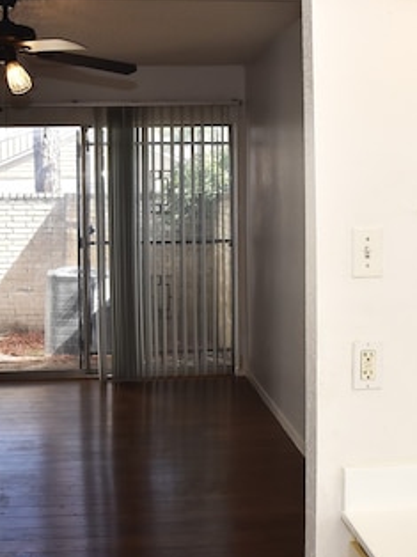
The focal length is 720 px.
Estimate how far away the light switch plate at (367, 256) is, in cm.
153.2
